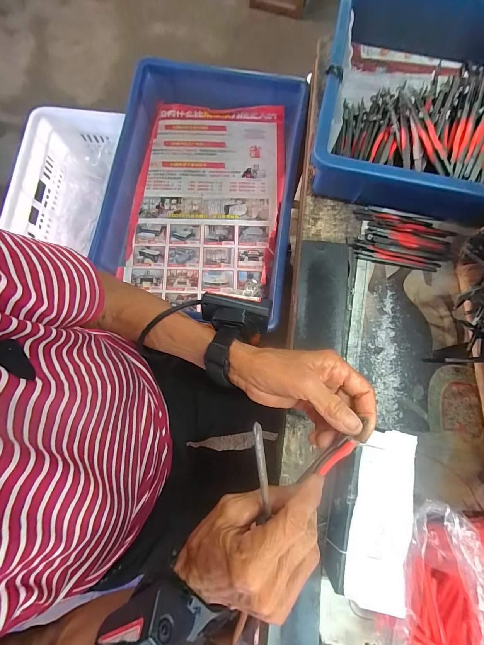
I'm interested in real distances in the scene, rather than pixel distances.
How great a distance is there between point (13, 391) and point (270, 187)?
1.515ft

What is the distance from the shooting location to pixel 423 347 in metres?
0.35

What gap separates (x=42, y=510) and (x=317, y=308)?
31.7cm

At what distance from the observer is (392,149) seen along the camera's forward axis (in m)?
0.34

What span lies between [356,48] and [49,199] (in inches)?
23.17

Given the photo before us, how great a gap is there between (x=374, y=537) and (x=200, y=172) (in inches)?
21.95

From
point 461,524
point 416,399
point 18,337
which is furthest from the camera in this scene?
point 416,399

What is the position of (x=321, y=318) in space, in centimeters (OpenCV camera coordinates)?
(9.5, -0.5, 34.4)

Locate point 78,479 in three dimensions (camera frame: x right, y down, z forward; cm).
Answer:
(-13.7, 13.2, 24.1)

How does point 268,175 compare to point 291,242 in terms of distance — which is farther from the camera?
point 291,242

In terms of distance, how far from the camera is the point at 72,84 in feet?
3.76

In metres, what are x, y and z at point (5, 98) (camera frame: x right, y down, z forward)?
(-0.862, -0.820, 1.049)

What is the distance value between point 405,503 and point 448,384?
0.15m

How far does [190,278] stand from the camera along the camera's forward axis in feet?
1.55

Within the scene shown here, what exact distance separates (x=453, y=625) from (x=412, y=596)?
0.139 feet

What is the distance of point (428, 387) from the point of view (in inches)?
13.52

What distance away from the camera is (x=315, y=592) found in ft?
0.98

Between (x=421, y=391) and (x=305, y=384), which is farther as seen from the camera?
(x=421, y=391)

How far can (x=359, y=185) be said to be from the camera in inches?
13.35

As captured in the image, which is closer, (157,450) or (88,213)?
(157,450)

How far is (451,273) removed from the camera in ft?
1.22

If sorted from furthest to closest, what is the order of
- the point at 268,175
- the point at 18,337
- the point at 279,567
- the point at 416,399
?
the point at 268,175 > the point at 416,399 > the point at 18,337 > the point at 279,567

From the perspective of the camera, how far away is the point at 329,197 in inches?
15.01
